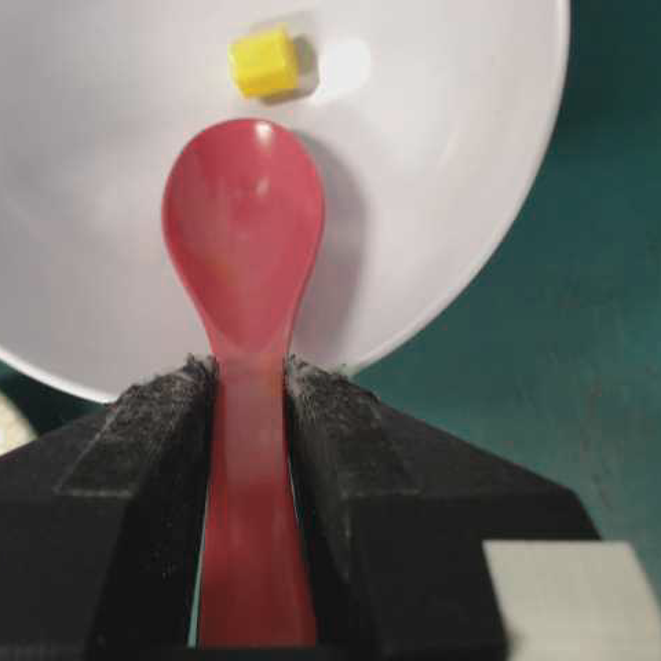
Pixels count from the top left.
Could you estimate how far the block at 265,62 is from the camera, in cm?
Roughly 22 cm.
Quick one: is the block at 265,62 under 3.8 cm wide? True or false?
True
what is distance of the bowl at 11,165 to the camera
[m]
That's 0.22 m.
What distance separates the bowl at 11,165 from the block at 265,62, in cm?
7 cm
